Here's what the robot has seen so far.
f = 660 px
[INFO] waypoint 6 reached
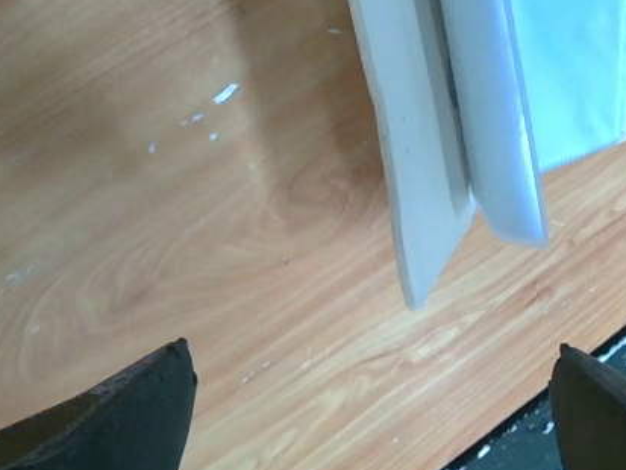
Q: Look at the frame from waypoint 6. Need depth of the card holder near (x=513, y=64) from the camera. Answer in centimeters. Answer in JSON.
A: {"estimate_cm": 17.9}
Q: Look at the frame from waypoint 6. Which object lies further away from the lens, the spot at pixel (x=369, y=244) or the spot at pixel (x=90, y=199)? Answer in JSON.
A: {"estimate": "spot at pixel (x=369, y=244)"}
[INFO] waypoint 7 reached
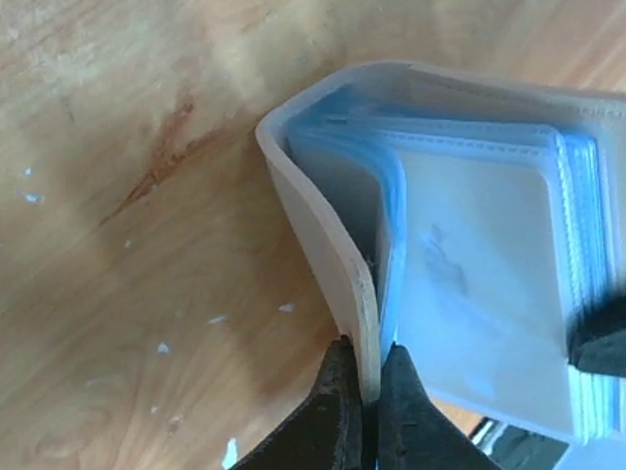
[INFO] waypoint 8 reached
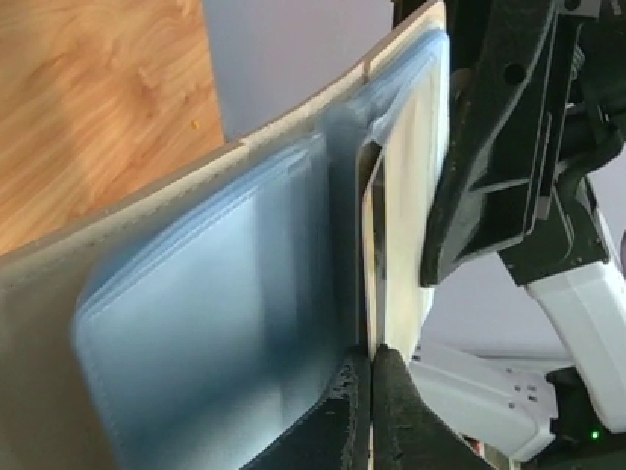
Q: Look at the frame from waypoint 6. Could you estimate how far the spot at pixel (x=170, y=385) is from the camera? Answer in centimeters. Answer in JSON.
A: {"estimate_cm": 13.1}
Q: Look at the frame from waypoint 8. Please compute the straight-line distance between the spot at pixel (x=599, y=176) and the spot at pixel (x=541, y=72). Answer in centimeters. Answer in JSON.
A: {"estimate_cm": 50.9}
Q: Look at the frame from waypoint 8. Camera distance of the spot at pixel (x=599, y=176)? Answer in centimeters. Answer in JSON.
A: {"estimate_cm": 69.1}
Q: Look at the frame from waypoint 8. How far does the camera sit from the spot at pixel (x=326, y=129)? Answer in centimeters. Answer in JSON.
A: {"estimate_cm": 12.6}
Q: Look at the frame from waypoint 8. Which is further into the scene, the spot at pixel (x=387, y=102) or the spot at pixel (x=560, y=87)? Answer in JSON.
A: {"estimate": "spot at pixel (x=560, y=87)"}
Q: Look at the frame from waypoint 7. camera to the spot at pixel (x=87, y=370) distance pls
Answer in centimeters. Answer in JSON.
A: {"estimate_cm": 13.5}
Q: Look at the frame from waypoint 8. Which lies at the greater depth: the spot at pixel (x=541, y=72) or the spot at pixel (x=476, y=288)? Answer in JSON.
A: {"estimate": "spot at pixel (x=476, y=288)"}
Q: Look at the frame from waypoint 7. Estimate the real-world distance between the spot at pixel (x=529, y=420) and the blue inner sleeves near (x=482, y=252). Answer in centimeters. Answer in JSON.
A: {"estimate_cm": 4.7}
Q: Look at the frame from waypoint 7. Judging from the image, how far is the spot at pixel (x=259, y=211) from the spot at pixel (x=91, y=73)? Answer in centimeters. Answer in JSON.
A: {"estimate_cm": 4.8}
